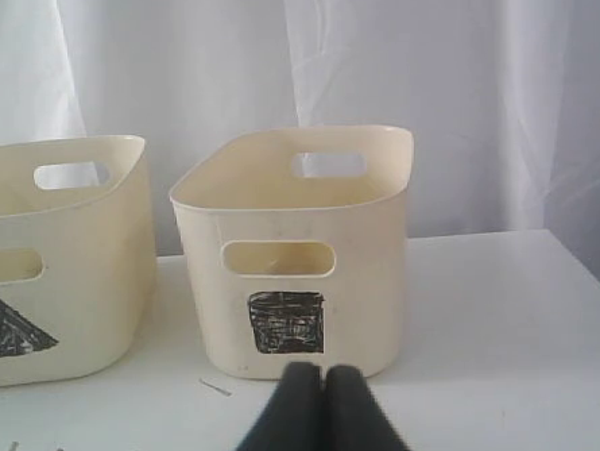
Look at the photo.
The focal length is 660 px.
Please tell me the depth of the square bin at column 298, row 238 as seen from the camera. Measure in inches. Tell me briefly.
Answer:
Depth: 18.0 in.
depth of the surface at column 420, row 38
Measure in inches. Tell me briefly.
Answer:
The camera is 28.5 in from the surface at column 420, row 38.
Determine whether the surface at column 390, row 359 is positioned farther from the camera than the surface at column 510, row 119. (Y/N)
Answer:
N.
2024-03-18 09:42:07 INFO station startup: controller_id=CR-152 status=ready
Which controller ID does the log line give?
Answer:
The controller ID in the log line is CR-152.
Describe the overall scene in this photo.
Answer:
Two cream plastic bins with cut-out handles stand on a white surface, each with a black scribbled shape on its front. Pale, sheer-looking fabric hangs behind them. The dark tips of a gripper show at the bottom of the view.
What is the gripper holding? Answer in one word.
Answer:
Nothing
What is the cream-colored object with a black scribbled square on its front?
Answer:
It is a plastic bin with cut-out handles.
